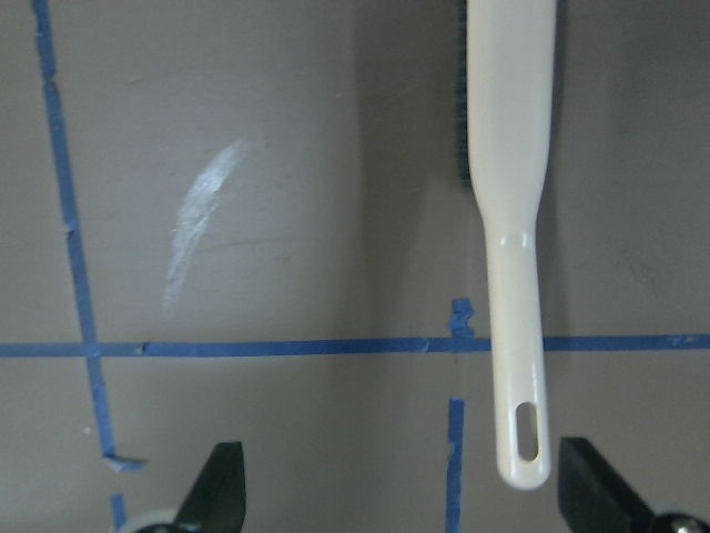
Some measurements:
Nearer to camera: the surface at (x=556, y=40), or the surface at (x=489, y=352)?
surface at (x=556, y=40)
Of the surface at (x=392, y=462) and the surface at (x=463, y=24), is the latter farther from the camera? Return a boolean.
false
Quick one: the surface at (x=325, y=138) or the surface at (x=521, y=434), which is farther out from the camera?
surface at (x=325, y=138)
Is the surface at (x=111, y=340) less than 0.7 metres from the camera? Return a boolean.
true
